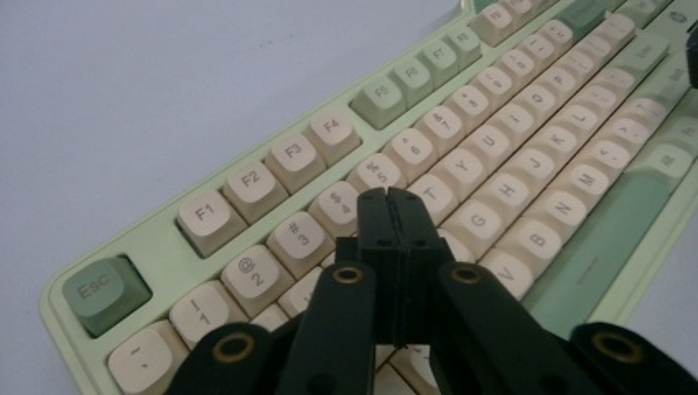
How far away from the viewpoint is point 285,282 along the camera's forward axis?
0.12 meters

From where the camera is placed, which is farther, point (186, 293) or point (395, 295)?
point (186, 293)

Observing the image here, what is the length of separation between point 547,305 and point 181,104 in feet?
0.65

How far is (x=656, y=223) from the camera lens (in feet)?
0.46

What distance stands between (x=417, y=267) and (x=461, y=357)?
19mm

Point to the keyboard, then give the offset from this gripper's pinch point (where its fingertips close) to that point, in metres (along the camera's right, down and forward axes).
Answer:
(494, 106), offset (0.056, -0.049, 0.047)

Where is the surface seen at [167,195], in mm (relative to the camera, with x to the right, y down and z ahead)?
(-87, -1, 169)

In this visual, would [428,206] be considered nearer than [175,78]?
Yes

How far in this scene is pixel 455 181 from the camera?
0.454 feet

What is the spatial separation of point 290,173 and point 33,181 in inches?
5.35

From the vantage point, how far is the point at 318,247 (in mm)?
120

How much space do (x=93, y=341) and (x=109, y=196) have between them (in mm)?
83

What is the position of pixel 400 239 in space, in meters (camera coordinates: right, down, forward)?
(0.011, 0.009, 0.079)

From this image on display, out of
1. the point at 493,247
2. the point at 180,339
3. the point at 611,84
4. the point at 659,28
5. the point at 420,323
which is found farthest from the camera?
the point at 659,28

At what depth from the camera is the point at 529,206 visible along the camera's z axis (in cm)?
14.2

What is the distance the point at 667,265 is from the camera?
15.4 cm

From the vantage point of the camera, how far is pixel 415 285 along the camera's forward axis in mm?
75

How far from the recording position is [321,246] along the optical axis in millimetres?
122
